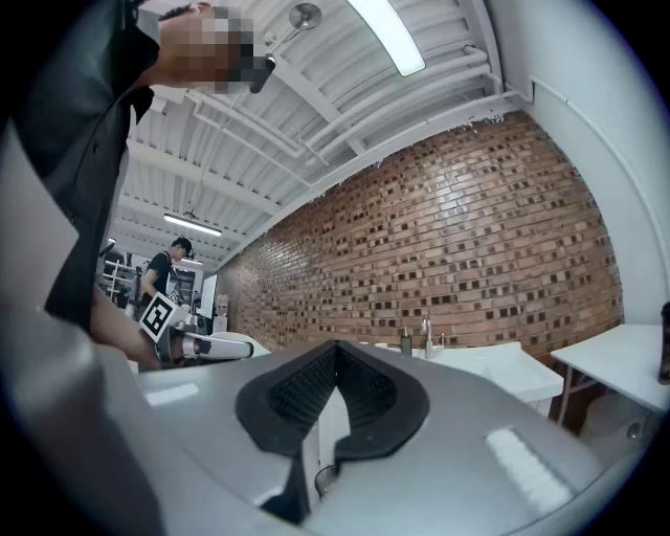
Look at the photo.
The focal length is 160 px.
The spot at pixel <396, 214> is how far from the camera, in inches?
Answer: 45.8 inches
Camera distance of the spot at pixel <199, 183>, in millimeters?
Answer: 1764 millimeters
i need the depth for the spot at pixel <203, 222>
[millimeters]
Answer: 3030 millimeters
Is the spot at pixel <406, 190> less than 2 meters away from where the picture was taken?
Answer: yes
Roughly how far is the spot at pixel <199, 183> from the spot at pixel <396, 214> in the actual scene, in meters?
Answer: 2.707 meters
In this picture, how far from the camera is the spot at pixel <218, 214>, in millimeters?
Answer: 2842 millimeters
